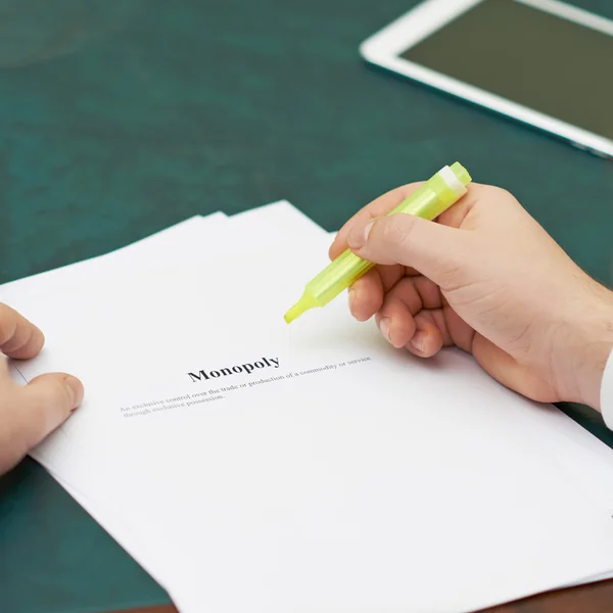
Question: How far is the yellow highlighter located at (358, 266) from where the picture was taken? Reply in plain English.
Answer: The range from the camera to the yellow highlighter located at (358, 266) is 63.1 cm.

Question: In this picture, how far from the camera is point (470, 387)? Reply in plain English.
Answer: The estimated depth of point (470, 387) from the camera is 62.1 cm.

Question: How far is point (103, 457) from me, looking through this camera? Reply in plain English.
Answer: The estimated depth of point (103, 457) from the camera is 56.7 cm.

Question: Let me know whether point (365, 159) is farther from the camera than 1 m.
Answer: no

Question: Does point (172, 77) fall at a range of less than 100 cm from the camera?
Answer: yes

